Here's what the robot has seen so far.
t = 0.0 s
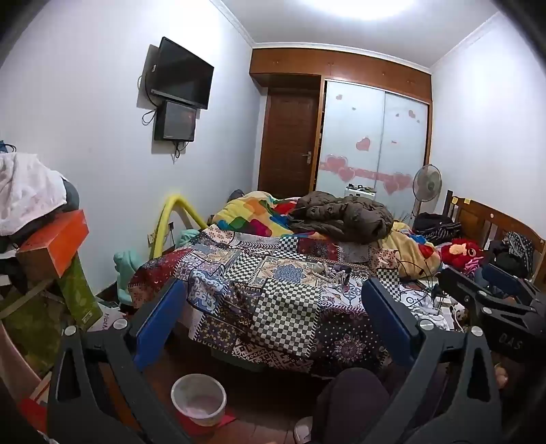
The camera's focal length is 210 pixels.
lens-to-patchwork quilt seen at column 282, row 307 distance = 24.5 in
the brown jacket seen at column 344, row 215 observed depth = 38.7 in
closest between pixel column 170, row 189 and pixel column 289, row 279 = Pixel column 289, row 279
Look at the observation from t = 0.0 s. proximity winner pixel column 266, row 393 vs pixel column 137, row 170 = Pixel column 266, row 393
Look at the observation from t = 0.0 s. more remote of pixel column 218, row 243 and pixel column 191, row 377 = Pixel column 218, row 243
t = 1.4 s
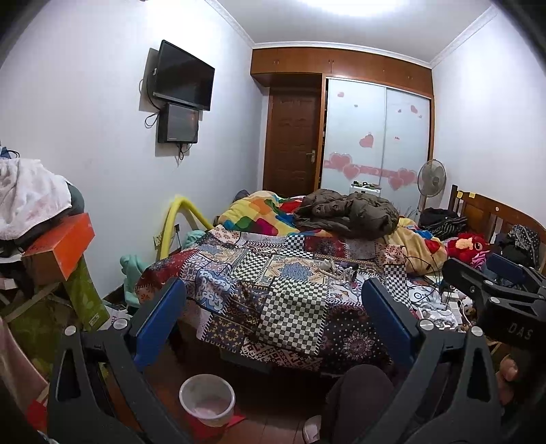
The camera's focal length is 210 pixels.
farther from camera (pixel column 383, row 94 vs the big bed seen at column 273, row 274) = Pixel column 383, row 94
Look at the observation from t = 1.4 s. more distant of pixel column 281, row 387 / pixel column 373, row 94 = Pixel column 373, row 94
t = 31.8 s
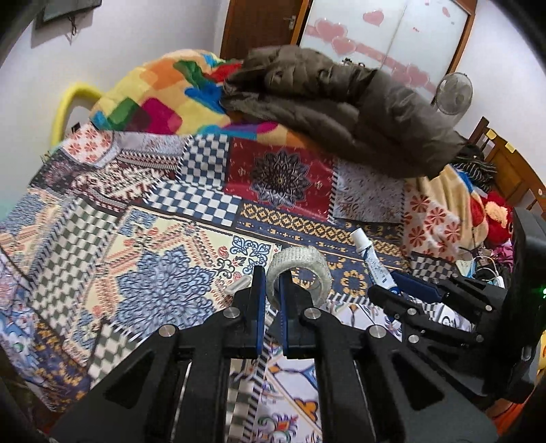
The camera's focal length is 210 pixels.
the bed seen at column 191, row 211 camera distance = 11.3 in
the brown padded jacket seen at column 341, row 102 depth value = 12.6 in
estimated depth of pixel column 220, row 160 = 14.9 in
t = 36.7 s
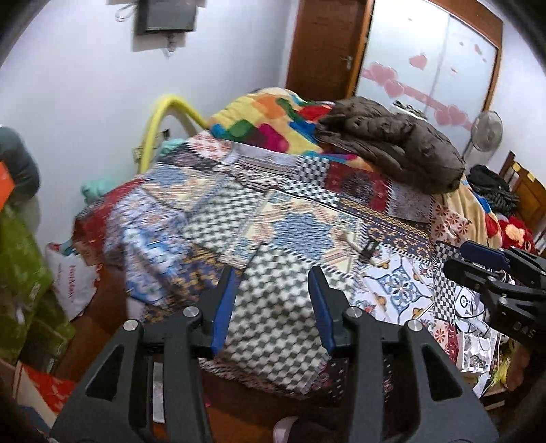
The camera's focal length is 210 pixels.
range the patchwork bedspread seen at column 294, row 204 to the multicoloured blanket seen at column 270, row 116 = 17.5 in
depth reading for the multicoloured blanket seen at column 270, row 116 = 29.2 in
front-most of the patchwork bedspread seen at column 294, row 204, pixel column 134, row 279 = Pixel column 134, row 279
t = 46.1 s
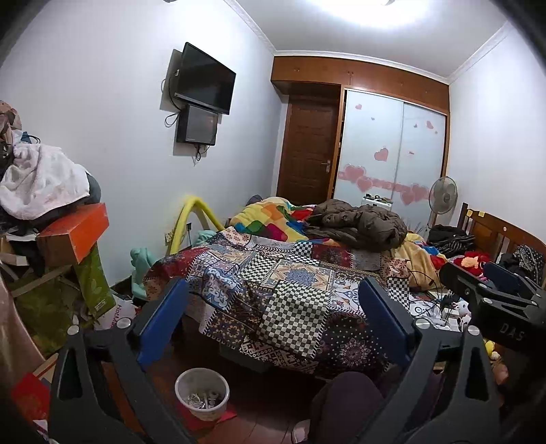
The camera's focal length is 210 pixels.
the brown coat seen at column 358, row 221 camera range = 39.2 in
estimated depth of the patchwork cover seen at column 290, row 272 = 32.1 in
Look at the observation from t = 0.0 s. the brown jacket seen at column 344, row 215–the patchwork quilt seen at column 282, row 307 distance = 22.4 in
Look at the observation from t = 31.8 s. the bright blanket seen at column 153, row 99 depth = 16.3 in
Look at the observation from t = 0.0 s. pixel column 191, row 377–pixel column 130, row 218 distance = 42.0 in
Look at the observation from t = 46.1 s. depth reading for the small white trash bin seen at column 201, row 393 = 23.1 in
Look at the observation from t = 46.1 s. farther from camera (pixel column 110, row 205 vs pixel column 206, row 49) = Pixel column 206, row 49
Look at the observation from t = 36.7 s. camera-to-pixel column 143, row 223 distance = 13.6 in
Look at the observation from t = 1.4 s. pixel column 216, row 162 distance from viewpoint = 82.2 in
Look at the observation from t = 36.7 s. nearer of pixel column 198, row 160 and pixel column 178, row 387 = Pixel column 178, row 387
